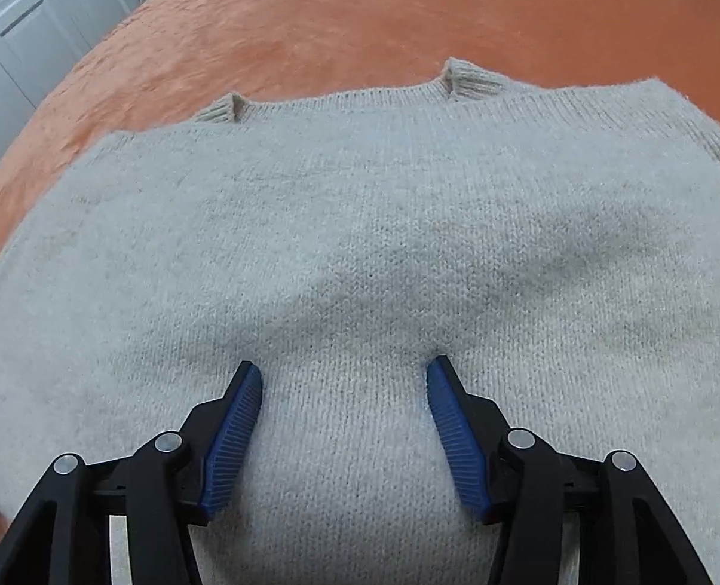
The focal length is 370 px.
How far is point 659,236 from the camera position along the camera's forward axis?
104 millimetres

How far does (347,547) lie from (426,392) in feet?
0.168

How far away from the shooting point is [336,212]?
140 millimetres

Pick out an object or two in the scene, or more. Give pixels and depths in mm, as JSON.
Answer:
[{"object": "sweater", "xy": [373, 211], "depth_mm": 135}]

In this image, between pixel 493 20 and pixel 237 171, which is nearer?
pixel 237 171

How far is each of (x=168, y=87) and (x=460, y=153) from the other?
29.2 cm

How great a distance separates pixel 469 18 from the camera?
0.827 ft

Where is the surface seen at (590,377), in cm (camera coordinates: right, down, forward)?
(7.3, 2.7, 9.9)

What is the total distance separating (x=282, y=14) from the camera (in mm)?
312

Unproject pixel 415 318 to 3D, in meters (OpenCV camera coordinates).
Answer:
(0.018, 0.008, 0.116)

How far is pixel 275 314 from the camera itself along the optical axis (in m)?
0.121

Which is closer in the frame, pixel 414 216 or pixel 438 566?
pixel 438 566

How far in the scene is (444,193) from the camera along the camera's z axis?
13.5cm

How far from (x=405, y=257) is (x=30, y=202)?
0.394 m

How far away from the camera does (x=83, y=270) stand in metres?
0.153

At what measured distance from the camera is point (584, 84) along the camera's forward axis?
0.194 meters

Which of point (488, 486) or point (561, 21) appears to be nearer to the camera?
point (488, 486)

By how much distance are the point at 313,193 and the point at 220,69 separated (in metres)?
0.225
